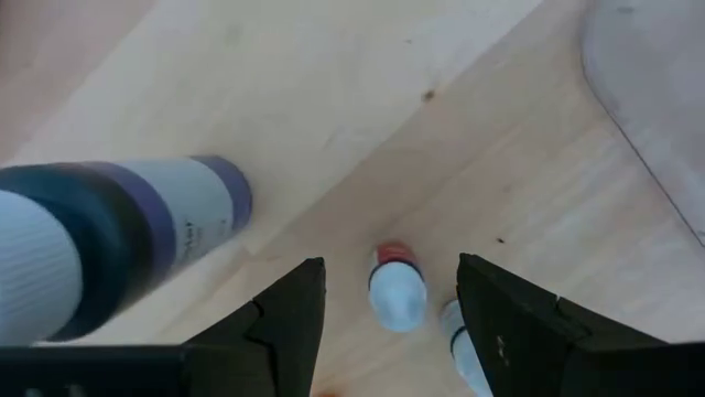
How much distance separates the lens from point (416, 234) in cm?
13.9

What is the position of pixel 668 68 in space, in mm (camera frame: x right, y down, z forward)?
(111, -47, 125)

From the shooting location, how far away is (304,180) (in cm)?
13.8

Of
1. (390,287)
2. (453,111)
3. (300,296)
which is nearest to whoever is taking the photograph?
(300,296)

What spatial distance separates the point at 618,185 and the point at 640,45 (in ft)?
0.163

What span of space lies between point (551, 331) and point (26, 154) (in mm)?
198

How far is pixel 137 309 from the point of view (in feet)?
0.491

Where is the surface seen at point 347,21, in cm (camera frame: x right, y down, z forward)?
(-0.3, -6.6, 12.9)

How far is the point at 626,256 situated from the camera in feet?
0.448

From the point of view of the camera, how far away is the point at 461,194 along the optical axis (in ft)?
0.445

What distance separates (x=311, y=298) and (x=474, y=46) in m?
0.104

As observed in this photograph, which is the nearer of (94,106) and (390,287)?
(390,287)

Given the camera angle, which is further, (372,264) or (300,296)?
(372,264)

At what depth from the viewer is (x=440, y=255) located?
14.0 centimetres

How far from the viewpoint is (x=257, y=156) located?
0.451 ft

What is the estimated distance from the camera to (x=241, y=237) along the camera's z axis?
0.142 metres

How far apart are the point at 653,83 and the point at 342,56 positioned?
0.112 m

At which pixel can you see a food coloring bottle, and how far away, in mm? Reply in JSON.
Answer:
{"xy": [398, 289], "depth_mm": 107}
